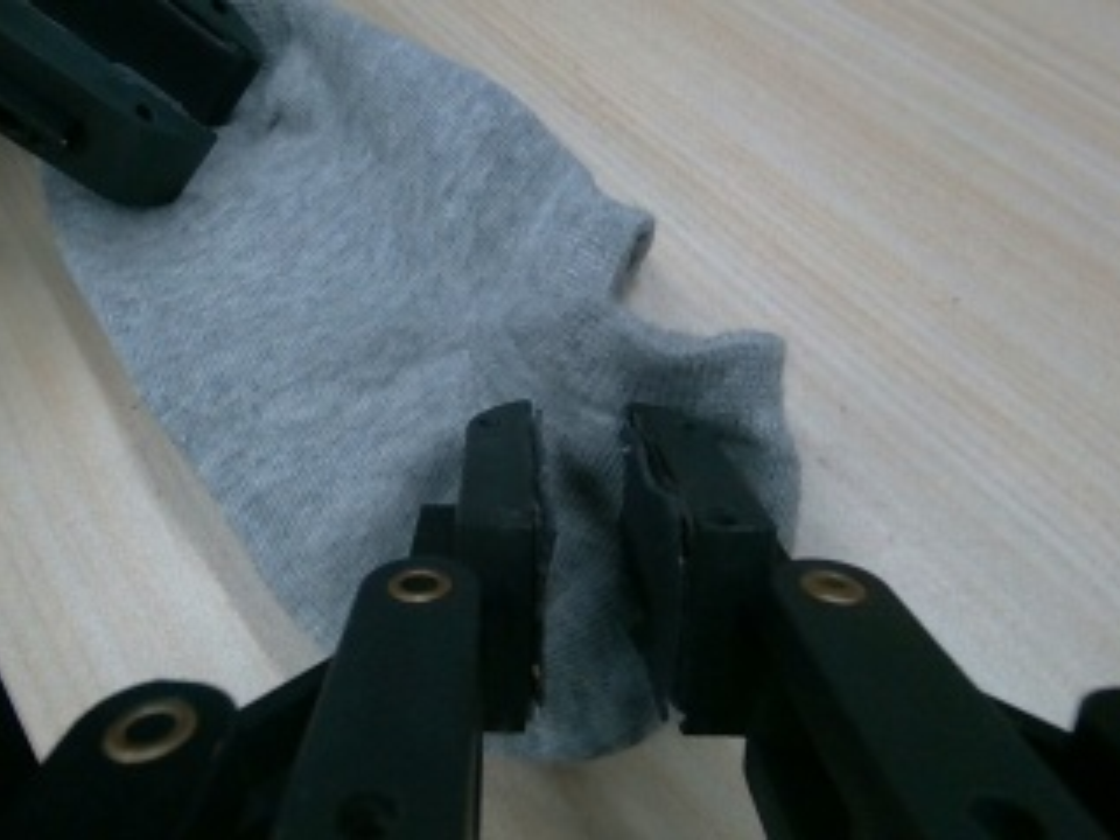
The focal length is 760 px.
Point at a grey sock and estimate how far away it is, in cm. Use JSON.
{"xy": [362, 292], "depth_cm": 13.1}
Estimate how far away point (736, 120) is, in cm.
15.6
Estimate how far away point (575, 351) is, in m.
0.102
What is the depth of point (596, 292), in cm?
10.7
